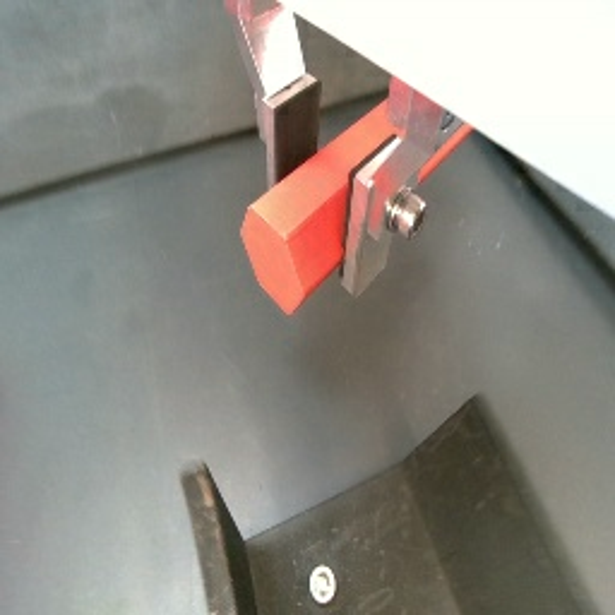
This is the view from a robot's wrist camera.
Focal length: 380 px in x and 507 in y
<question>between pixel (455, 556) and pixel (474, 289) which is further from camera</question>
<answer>pixel (474, 289)</answer>
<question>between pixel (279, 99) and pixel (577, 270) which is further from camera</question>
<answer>pixel (577, 270)</answer>
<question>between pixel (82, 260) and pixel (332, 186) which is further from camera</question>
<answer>pixel (82, 260)</answer>
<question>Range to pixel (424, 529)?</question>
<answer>around 15.0 centimeters</answer>
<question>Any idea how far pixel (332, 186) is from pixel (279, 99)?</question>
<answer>around 2.9 centimeters</answer>
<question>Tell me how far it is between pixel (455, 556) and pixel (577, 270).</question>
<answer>around 15.7 centimeters</answer>
